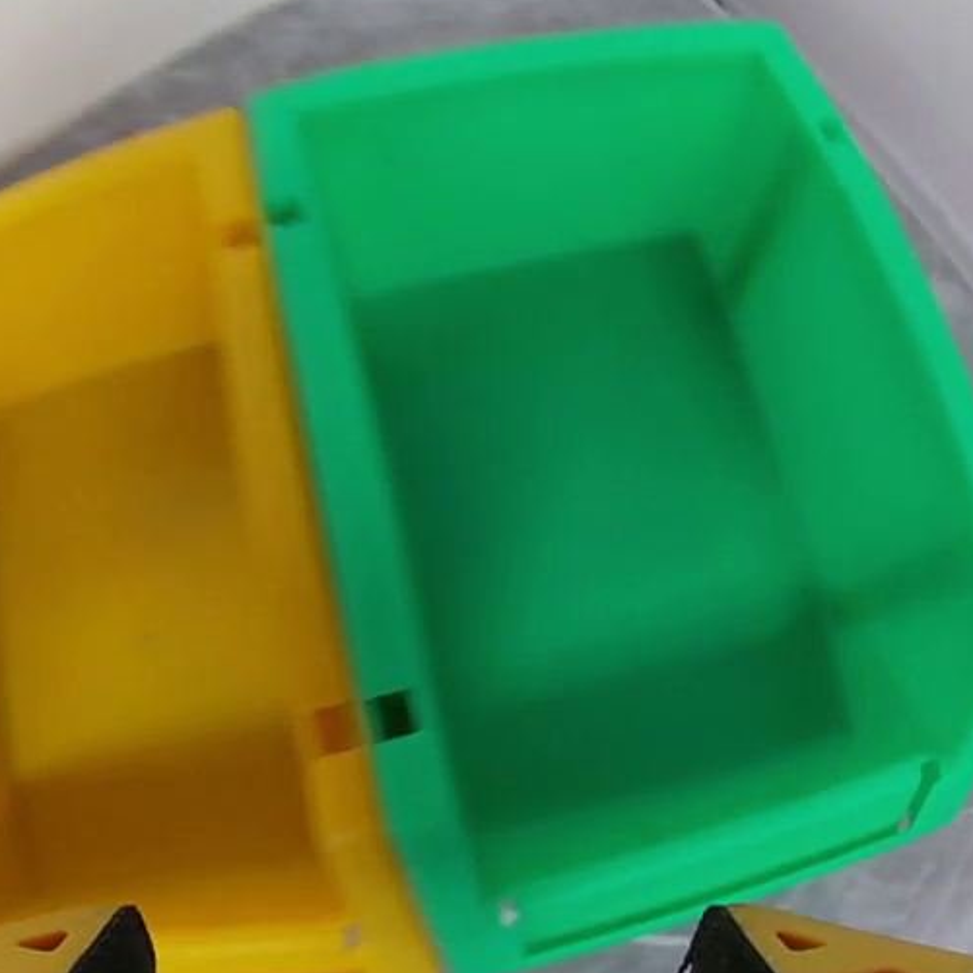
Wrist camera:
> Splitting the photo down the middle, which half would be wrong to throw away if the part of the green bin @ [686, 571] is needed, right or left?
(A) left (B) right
B
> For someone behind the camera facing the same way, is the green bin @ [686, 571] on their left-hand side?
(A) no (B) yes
A
